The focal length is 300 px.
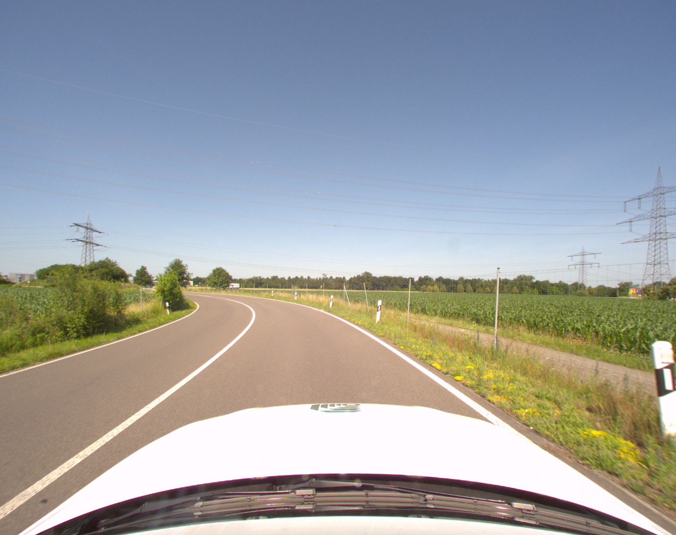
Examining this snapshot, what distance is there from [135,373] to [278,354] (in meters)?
2.90

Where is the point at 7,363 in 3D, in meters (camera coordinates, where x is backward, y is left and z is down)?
(-6.79, 7.71, 2.19)

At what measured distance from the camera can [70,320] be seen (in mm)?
10092

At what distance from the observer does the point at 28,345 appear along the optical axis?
875cm

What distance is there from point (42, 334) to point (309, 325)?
29.0ft

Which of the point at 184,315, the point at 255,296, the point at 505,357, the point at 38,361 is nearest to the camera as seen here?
the point at 505,357

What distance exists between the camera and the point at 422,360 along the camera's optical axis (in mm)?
6026

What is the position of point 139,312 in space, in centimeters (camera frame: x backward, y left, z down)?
(-1576, 1053, 235)

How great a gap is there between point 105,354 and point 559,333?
54.1 ft

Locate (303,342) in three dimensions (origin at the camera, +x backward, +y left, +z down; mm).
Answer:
(-8702, 1010, 2156)

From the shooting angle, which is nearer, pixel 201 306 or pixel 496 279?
pixel 496 279

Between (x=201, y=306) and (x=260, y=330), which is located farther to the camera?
(x=201, y=306)

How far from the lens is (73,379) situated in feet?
17.9

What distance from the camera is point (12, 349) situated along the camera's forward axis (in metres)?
8.16

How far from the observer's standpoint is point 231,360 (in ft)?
21.8

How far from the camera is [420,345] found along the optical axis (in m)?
7.25

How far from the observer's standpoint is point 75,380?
5426 mm

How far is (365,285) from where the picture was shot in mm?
16789

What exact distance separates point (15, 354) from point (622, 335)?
1816 cm

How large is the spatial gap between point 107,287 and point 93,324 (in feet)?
7.12

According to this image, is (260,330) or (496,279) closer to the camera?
(496,279)

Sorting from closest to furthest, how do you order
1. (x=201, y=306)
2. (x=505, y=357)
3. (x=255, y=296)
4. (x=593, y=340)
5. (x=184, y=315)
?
(x=505, y=357), (x=593, y=340), (x=184, y=315), (x=201, y=306), (x=255, y=296)

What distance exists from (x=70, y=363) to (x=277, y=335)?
5.38 metres
